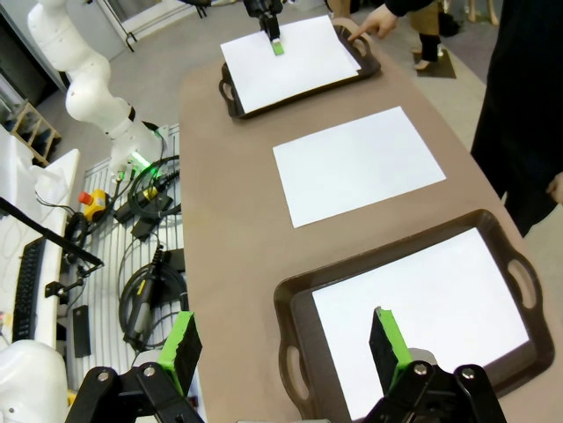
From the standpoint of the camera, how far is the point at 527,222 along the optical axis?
755mm

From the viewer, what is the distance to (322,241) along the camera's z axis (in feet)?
1.778

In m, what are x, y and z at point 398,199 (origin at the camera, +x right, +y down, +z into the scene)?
(0.208, -0.036, 0.540)

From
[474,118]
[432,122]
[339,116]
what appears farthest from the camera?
[474,118]

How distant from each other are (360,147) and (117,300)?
733mm

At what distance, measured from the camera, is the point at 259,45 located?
2.430 ft

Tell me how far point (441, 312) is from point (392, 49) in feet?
7.568

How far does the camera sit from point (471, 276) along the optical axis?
435mm

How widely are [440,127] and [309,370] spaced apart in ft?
1.749

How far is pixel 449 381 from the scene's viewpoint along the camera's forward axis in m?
0.083

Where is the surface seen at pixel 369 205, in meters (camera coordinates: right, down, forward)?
(0.156, -0.025, 0.550)

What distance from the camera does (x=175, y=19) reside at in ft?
12.509

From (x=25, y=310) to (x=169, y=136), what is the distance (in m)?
0.770

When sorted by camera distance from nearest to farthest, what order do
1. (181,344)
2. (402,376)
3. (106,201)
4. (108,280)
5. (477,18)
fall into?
(402,376) < (181,344) < (108,280) < (106,201) < (477,18)

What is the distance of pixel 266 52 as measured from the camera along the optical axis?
2.443 ft

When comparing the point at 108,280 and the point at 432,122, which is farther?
the point at 108,280

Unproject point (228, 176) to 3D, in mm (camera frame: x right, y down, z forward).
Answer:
(-116, -94, 675)

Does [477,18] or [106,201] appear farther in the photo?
[477,18]

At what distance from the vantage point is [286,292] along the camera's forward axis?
0.493 meters

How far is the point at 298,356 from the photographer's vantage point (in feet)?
1.479

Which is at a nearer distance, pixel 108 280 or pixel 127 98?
pixel 108 280

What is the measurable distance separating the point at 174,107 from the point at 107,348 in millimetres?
2304

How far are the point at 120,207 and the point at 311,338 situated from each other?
28.48 inches
